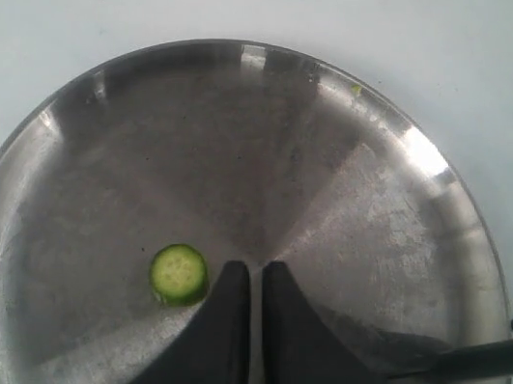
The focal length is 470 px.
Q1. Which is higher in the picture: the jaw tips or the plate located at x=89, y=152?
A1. The plate located at x=89, y=152.

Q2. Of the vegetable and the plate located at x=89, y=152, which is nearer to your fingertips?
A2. The vegetable.

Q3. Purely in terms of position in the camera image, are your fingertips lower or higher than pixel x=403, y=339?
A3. Higher.

